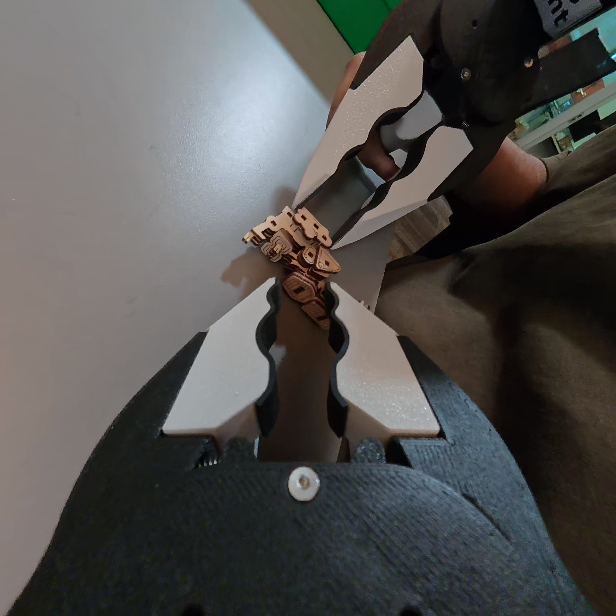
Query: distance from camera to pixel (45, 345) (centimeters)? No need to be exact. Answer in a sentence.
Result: In camera coordinates, pixel (45, 345) has a depth of 9 centimeters.
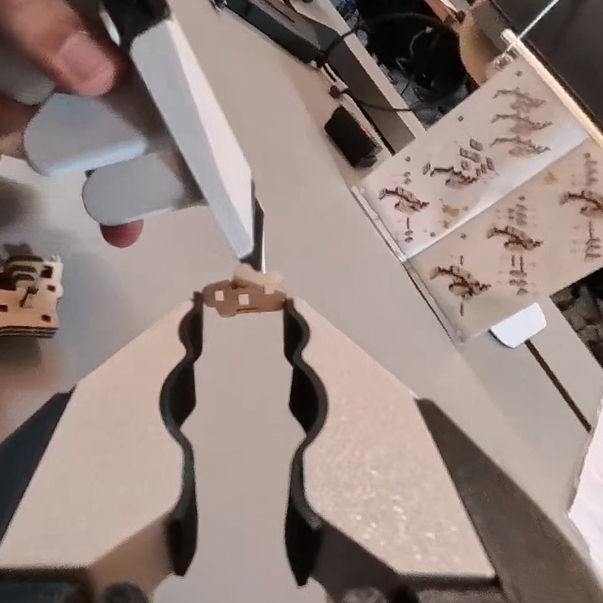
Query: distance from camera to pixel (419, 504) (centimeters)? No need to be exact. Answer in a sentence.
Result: In camera coordinates, pixel (419, 504) has a depth of 7 centimeters.
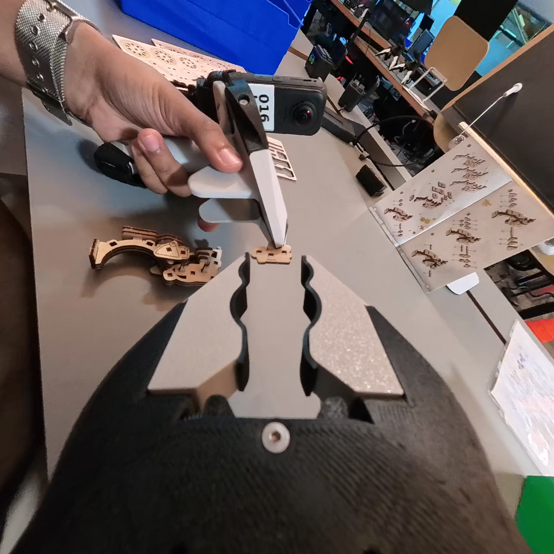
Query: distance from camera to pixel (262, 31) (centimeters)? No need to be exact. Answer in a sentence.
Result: In camera coordinates, pixel (262, 31) has a depth of 41 centimeters.
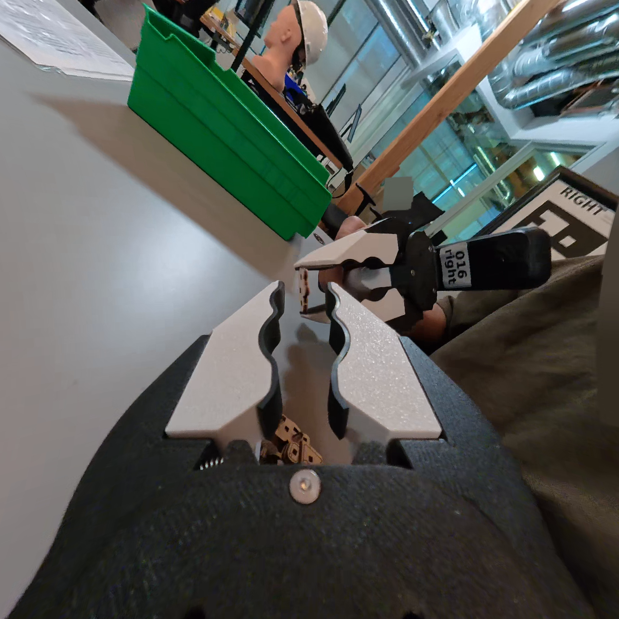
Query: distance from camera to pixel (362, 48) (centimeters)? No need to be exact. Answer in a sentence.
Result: In camera coordinates, pixel (362, 48) has a depth of 480 centimeters.
